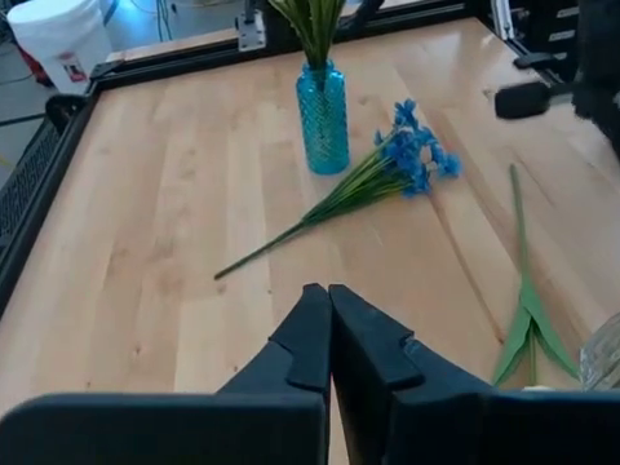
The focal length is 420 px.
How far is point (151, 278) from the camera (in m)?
0.472
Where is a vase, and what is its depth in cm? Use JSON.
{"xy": [320, 84], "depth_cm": 46.6}
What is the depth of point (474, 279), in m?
0.408
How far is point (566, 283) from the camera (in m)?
0.390
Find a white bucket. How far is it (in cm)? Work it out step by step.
Location: (58, 30)
Opposite edges: (30, 54), (106, 32)
Apparent size = sqrt((106 - 30)^2 + (54 - 32)^2) = 79 px
True size ≈ 43.8 cm
Depth = focal length * true size / apparent size = 420 * 43.8 / 79 = 232.9 cm
